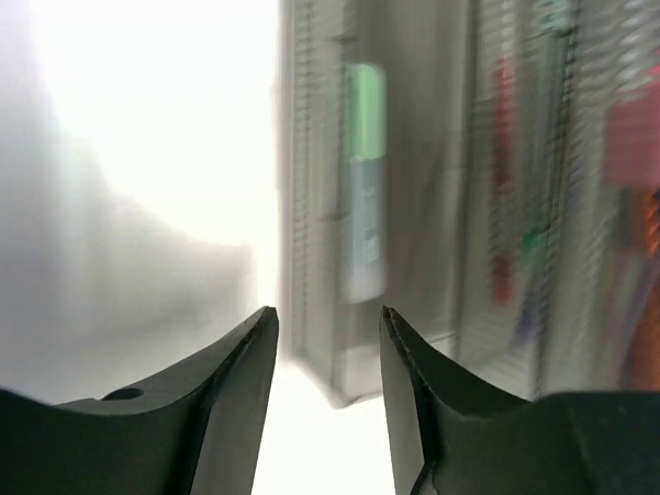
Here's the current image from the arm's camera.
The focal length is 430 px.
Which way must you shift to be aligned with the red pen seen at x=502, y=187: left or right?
right
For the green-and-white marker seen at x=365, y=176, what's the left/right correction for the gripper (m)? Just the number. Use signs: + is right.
0.016
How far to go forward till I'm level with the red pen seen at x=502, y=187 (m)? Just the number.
0.058
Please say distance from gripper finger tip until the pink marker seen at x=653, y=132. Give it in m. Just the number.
0.114
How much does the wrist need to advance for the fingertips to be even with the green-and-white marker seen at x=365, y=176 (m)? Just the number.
0.109
